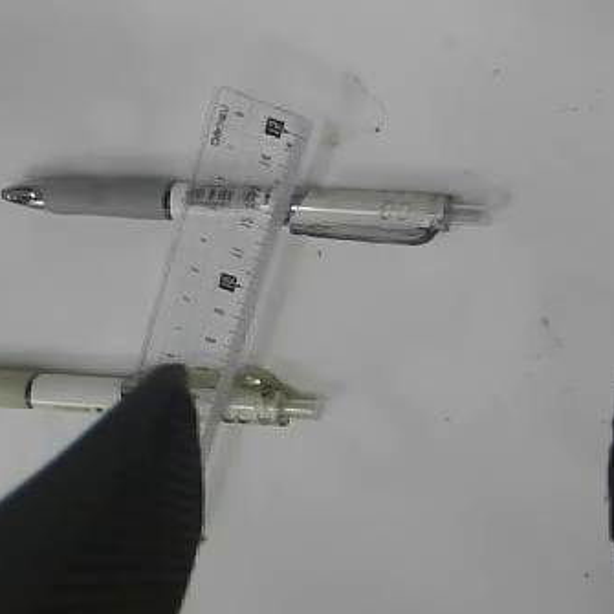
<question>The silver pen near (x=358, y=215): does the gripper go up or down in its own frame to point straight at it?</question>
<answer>down</answer>
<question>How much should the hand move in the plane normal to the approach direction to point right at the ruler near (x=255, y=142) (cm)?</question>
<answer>4.0 centimetres left / 2.3 centimetres down</answer>
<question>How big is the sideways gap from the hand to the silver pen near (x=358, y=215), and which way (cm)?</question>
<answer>1.0 centimetres left</answer>
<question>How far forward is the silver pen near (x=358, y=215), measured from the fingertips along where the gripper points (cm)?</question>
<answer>13.6 centimetres</answer>
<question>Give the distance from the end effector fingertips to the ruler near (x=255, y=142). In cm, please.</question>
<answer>15.9 centimetres</answer>
